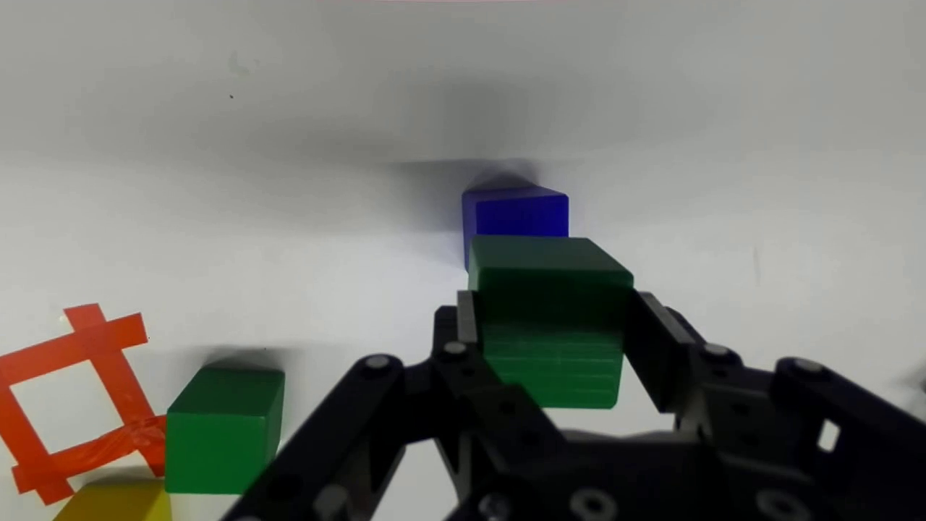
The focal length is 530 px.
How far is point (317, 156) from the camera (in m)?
0.291
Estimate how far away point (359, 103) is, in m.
0.288
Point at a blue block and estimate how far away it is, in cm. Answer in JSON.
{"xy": [525, 210], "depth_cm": 26.2}
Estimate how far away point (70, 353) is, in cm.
29.9
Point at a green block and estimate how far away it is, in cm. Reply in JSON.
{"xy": [226, 409], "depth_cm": 27.3}
